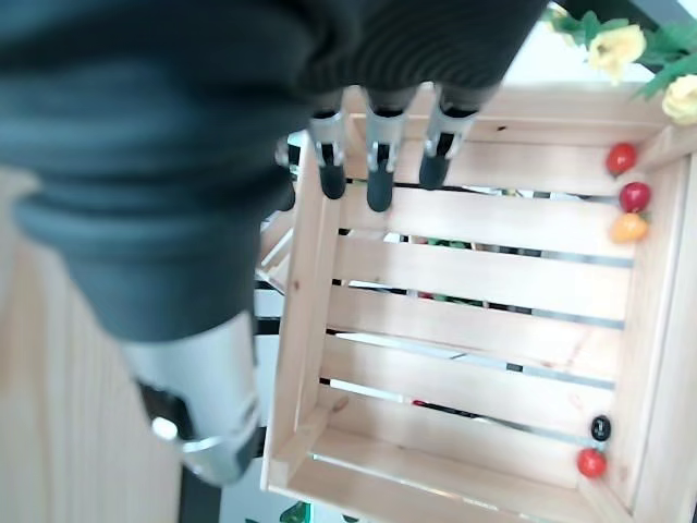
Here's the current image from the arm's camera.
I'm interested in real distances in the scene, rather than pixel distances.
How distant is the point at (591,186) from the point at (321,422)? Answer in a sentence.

The vector from the point at (321,422) to the point at (591,186) has a length of 0.370 metres.

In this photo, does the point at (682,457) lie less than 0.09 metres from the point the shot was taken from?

No.

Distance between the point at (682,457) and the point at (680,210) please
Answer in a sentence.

The segment joining the point at (682,457) and the point at (680,210) has a length of 0.187 metres.

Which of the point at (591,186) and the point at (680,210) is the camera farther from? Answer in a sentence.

Between the point at (680,210) and the point at (591,186), the one that lies farther from the camera is the point at (591,186).

